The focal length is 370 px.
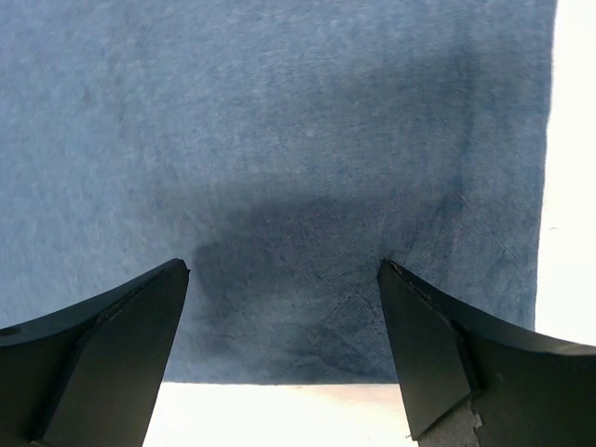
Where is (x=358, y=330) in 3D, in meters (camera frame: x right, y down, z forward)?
(0.027, 0.044, 0.160)

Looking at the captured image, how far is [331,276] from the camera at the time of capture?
0.499 feet

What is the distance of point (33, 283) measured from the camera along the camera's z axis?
0.177 m

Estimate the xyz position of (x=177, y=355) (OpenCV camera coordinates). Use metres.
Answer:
(-0.060, 0.063, 0.181)

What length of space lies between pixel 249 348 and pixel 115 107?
0.118 meters

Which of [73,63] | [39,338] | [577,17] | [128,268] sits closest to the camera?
[39,338]

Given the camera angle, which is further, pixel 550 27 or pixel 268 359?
pixel 268 359

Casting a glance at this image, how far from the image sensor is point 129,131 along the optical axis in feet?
0.464

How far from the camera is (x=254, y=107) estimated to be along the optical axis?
0.132 m

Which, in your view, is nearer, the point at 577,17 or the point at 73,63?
the point at 577,17

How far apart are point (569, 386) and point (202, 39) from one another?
0.136 metres

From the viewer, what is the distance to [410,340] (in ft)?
0.368

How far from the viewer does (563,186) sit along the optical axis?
12.6 cm

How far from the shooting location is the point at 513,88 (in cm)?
11.8

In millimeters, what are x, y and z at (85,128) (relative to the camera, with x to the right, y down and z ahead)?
(-85, -40, 144)

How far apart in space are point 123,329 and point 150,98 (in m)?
0.086

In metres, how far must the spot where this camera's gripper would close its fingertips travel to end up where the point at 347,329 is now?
0.041

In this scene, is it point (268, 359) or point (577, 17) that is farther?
point (268, 359)

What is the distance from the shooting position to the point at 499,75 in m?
0.117

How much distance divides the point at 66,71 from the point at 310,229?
0.111 m

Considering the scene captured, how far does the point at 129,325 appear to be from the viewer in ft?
0.327

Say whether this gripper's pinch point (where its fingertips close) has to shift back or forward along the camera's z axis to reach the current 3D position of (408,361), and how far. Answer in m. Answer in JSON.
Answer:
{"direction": "back", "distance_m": 0.035}

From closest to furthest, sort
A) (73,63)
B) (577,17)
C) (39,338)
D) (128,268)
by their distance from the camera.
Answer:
(39,338) < (577,17) < (73,63) < (128,268)

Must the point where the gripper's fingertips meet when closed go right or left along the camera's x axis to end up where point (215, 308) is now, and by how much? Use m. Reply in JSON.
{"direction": "left", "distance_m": 0.031}

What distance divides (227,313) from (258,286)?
0.022 metres

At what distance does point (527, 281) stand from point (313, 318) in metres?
0.087

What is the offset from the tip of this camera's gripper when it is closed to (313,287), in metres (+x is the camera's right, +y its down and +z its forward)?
(0.013, 0.008, 0.006)
